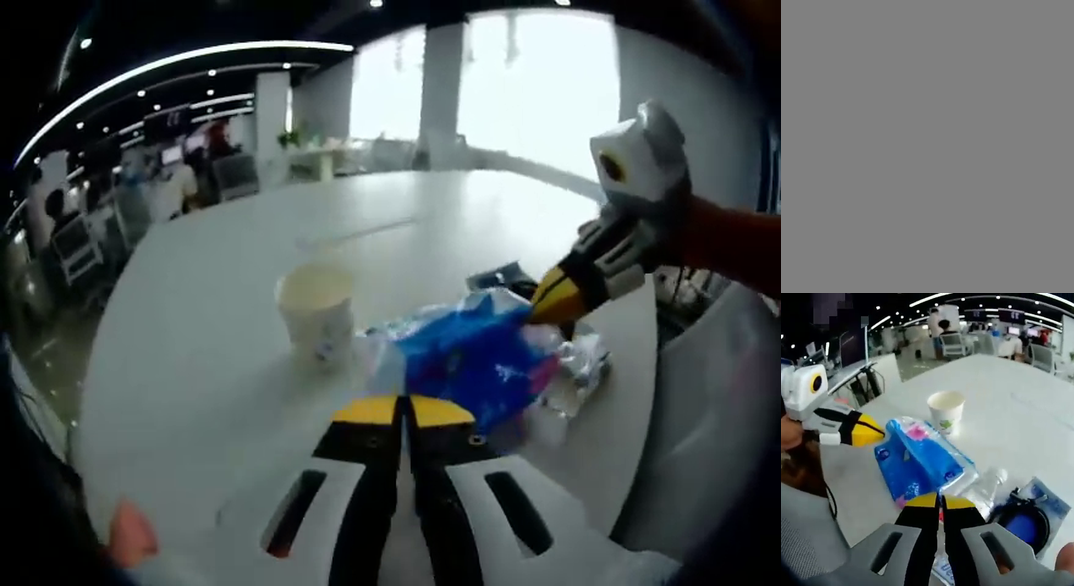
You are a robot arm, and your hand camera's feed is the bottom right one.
At what distance from the camera does the white paper cup at (946,411) appear?
(A) 222 millimeters
(B) 484 millimeters
(C) 101 millimeters
(A) 222 millimeters
Let me know whether the white paper cup at (946,411) exceeds 100 millimeters in width.
(A) No
(B) Yes
(A) No
Tell me the distance from the camera to the blue plastic pack at (921,461).
(A) 501 millimeters
(B) 218 millimeters
(C) 330 millimeters
(D) 144 millimeters
(D) 144 millimeters
